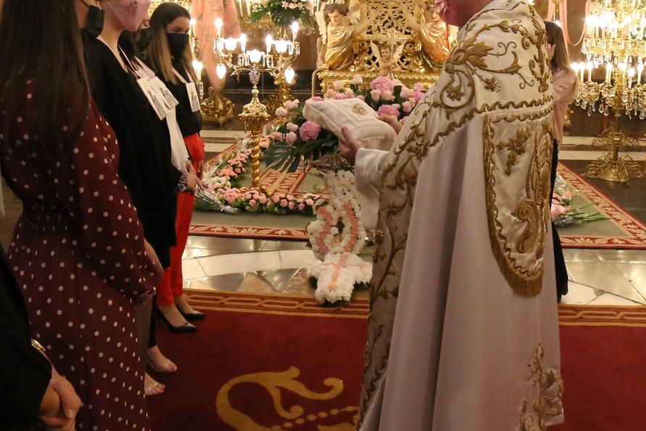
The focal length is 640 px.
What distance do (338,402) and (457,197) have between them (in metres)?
1.58

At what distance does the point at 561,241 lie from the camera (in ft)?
17.1

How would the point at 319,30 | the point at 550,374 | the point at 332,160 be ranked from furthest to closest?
the point at 319,30, the point at 332,160, the point at 550,374

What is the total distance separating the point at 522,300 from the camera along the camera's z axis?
196 centimetres

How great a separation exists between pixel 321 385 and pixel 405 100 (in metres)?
1.58

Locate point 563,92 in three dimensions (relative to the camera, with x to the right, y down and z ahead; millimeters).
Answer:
(1305, -674, 3356)

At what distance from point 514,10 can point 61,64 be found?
130cm

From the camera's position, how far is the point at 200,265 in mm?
4921

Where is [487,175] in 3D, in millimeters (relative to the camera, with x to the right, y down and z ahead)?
(468, -120, 1796)

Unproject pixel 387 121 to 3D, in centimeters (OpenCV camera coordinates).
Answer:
(31, -46, 299)

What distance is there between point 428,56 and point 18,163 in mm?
7100

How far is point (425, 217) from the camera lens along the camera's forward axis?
188cm

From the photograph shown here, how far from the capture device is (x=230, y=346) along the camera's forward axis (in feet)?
12.0

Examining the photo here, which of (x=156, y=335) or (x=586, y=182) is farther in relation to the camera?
(x=586, y=182)

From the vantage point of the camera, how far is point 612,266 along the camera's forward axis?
474cm

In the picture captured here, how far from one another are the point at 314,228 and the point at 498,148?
277cm

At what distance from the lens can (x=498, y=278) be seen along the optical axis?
6.19 ft

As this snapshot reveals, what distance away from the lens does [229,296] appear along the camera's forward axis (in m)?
4.34

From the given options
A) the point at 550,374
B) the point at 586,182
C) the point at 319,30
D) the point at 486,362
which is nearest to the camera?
the point at 486,362

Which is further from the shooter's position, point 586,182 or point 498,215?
point 586,182

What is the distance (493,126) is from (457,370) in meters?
0.72

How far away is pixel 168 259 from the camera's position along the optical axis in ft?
9.65

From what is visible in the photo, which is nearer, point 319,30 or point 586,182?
point 586,182
